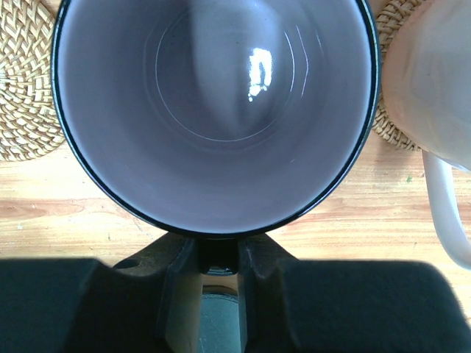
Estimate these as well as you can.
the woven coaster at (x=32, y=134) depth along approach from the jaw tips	50 mm
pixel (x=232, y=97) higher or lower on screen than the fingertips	higher
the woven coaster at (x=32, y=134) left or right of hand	left
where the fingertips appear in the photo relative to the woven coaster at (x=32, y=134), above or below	below
